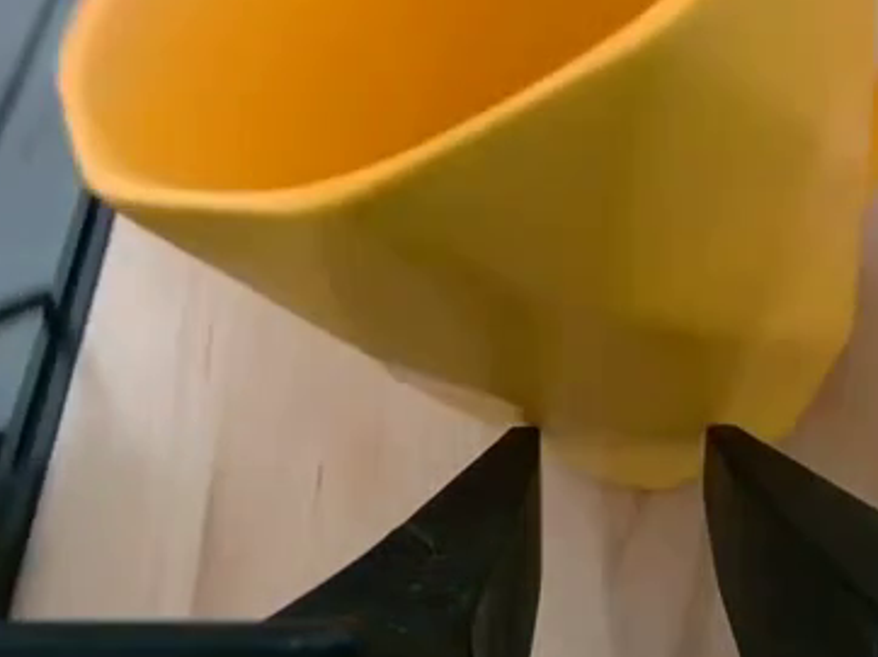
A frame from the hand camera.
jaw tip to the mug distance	59 millimeters.
